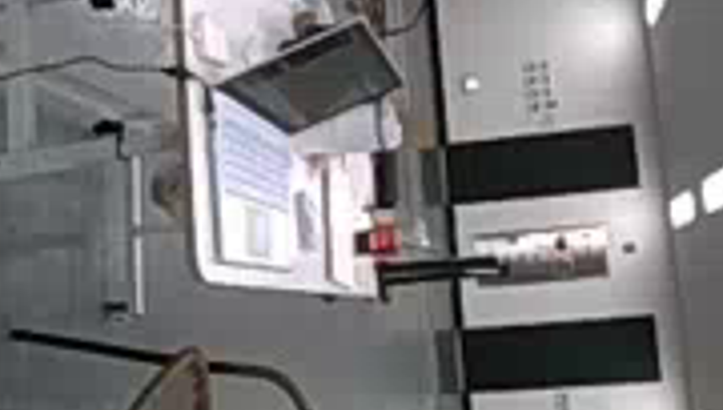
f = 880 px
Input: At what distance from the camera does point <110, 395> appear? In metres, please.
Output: 2.297 metres.
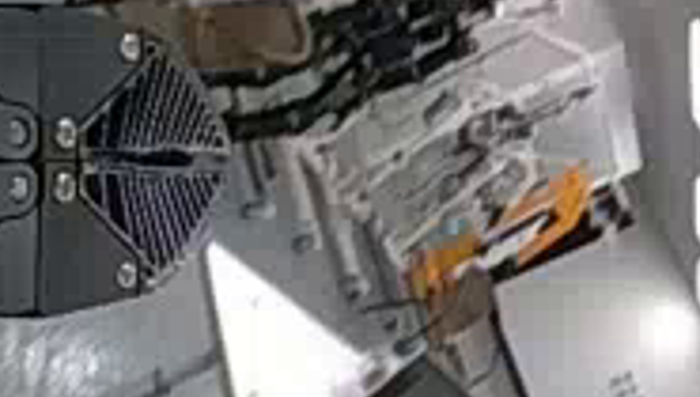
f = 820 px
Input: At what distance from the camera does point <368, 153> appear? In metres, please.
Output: 5.535 metres.
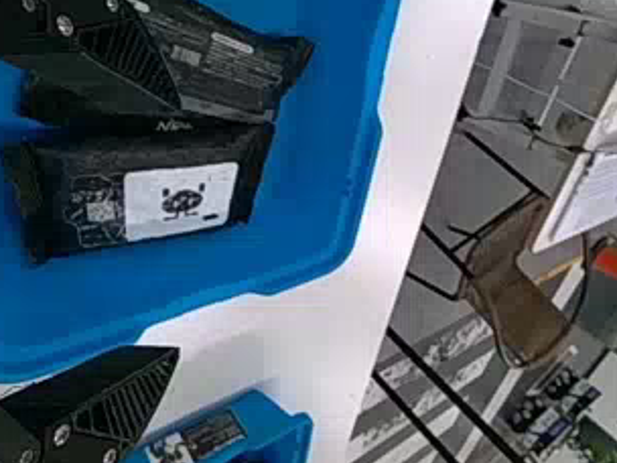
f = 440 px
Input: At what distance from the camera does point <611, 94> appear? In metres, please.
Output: 0.795 metres.
